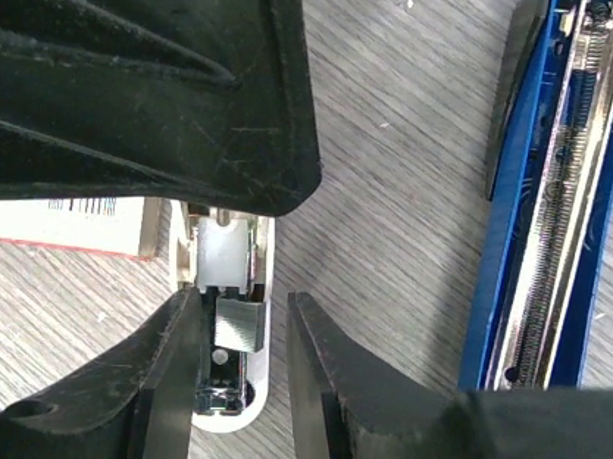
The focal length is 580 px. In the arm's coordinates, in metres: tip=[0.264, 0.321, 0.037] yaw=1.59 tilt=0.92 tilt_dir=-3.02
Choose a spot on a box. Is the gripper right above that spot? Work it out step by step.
Box: at (121, 227)
Spot straight below the gripper: (240, 303)
Error right in the picture ≈ -0.035 m
Error up in the picture ≈ 0.021 m
Picture right, in the arm's axes = (cos(yaw), sin(yaw)) = (cos(1.59), sin(1.59)) = (-0.019, 1.000)
Picture up, in the arm's axes = (-sin(yaw), cos(yaw)) = (-1.000, -0.019)
Move = error right · picture right + error up · picture up = -0.035 · (-0.019, 1.000) + 0.021 · (-1.000, -0.019) = (-0.020, -0.035) m
Target = tip + move = (0.264, 0.321) + (-0.020, -0.035) = (0.244, 0.286) m
Distance to move = √((-0.020)² + (-0.035)²) = 0.040 m
Lined up (within 0.02 m)? 0.040 ≥ 0.02, so no
